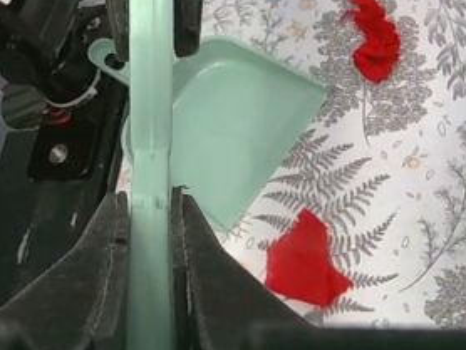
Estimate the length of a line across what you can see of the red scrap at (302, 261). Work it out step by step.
Actual size ≈ 5.5 cm
Edges: (278, 240), (339, 293)
Size in the image = √((339 - 278)² + (293 - 240)²) = 81 px
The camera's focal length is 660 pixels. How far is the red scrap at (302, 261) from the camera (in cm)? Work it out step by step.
Distance = focal length · actual size / size in the image = 660 · 5.5 / 81 = 44.8 cm
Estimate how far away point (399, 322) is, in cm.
41.4
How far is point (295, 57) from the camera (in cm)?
55.2
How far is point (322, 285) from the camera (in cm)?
44.1
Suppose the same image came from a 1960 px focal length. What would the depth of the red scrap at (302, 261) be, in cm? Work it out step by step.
Distance = focal length · actual size / size in the image = 1960 · 5.5 / 81 = 133.1 cm
